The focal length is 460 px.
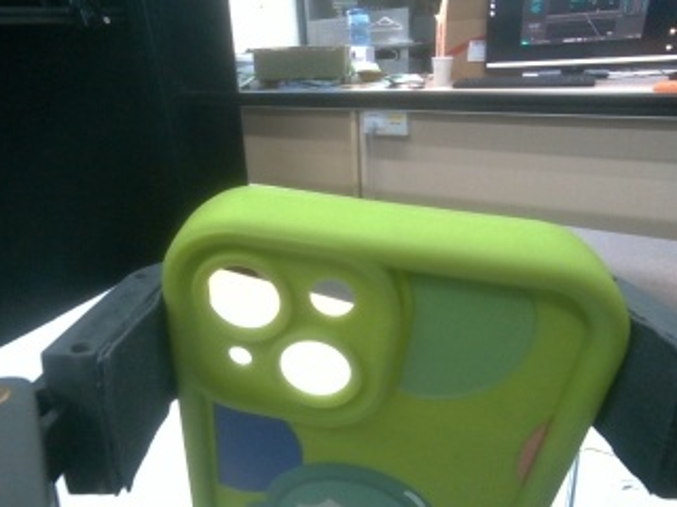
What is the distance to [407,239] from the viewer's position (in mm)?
71

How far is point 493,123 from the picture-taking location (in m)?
1.488

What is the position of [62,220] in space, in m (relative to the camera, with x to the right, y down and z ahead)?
(-0.757, -0.090, 1.229)

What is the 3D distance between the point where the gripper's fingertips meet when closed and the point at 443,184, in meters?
1.612

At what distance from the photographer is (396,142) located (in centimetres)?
167.0

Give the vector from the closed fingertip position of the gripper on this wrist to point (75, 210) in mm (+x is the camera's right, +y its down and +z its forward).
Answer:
(-746, -128, 1151)

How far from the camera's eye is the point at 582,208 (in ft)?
4.856

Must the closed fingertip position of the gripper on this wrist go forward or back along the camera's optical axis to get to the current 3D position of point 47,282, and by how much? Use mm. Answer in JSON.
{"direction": "forward", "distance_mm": 1096}

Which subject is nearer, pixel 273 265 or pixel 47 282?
pixel 273 265

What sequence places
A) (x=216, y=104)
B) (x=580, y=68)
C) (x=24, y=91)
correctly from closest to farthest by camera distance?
(x=24, y=91) < (x=216, y=104) < (x=580, y=68)

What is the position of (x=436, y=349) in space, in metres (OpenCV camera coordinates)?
(0.017, 0.016, 0.078)

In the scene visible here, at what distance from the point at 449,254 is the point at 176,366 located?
0.054 meters

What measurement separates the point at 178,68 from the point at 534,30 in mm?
1204

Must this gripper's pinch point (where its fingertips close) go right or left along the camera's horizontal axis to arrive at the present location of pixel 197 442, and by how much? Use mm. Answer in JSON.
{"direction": "left", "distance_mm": 33}

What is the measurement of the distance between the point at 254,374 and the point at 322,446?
0.020 metres

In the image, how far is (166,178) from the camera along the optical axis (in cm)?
151.4

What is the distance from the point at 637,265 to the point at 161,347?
225.2 centimetres

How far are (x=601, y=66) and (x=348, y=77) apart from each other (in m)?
0.884

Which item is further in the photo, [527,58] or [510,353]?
[527,58]

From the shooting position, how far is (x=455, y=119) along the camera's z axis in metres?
1.536

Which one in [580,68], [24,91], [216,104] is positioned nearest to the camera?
[24,91]

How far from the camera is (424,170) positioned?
1.670m

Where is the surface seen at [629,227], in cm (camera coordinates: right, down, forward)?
(89.5, -8.1, 143.8)

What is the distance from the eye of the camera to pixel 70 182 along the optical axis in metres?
1.246

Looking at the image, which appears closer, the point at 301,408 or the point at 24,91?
the point at 301,408

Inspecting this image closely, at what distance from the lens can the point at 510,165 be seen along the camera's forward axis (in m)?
1.522

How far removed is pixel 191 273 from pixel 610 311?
67mm
